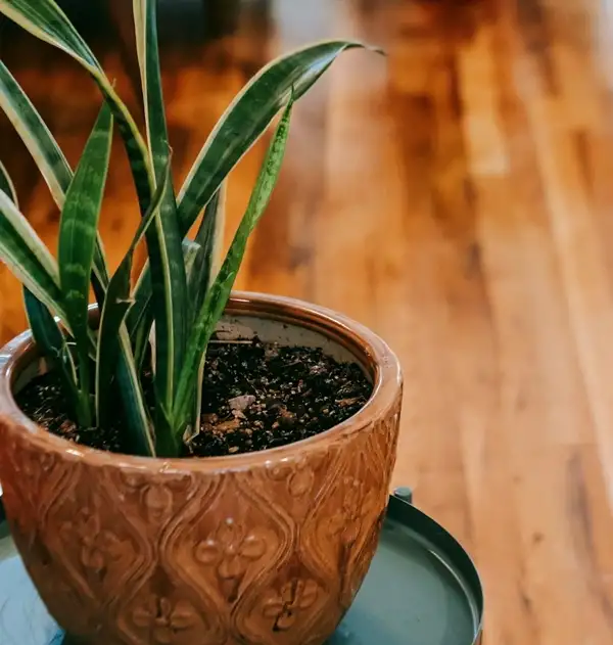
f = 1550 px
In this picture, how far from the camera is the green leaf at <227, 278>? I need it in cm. 89 centimeters
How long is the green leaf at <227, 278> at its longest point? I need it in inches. 8 inches
